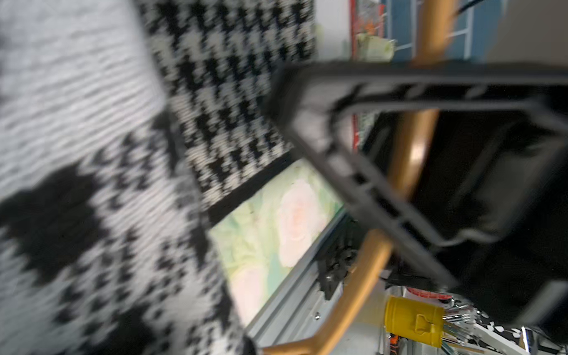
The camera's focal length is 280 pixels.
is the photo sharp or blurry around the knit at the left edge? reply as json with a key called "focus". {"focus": "blurry"}
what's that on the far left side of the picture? black and white knit fabric
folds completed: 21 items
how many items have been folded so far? 21 items have been folded so far.
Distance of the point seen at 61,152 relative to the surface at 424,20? It's about 0.102m.
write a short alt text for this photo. a tilted, blurry close-up of black and white patterned knit fabric beside a dark gripper and a shiny copper-coloured tube.
